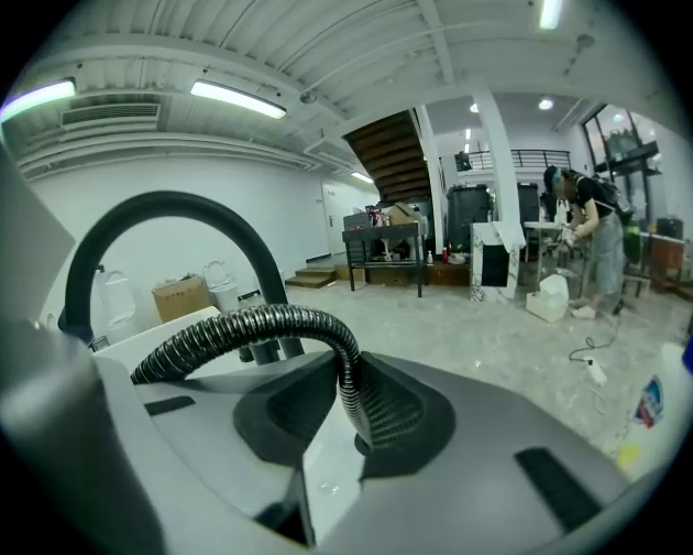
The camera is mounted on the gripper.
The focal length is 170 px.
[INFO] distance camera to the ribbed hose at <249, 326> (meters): 0.07
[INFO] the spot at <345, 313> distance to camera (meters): 1.73
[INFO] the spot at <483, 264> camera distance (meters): 1.34
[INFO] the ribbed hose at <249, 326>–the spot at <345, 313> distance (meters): 1.69
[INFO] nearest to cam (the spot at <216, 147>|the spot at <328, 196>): spot at <216, 147>
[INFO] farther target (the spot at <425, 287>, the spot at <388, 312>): spot at <425, 287>
